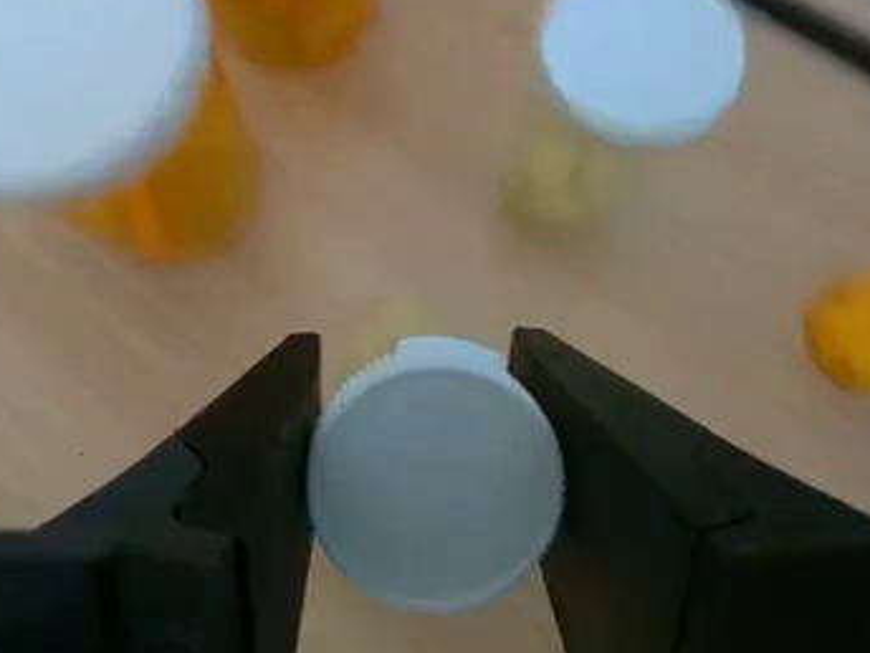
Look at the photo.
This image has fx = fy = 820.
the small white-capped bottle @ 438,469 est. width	0.027 metres
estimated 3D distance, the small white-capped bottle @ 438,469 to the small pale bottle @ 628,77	0.056 metres
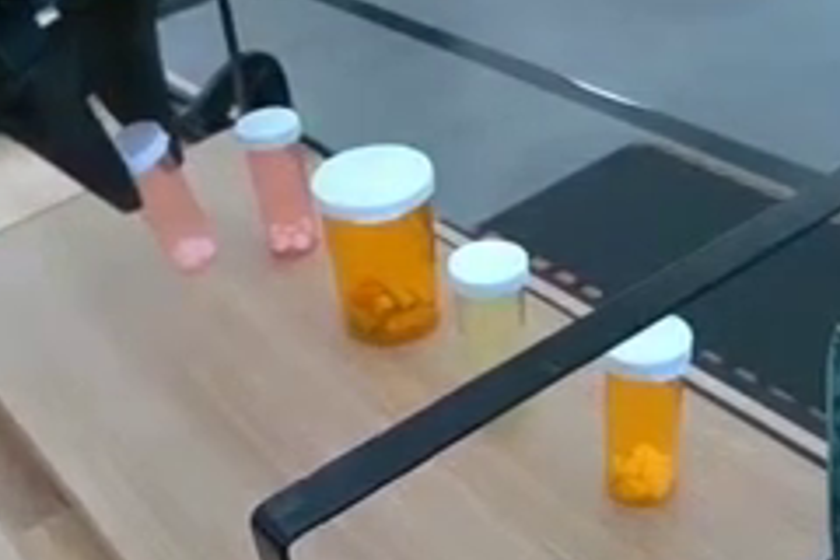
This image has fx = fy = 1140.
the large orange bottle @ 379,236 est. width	0.041 metres
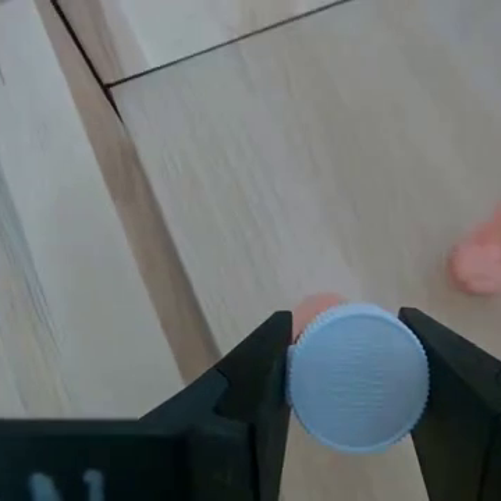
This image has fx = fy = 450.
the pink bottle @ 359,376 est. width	0.027 metres
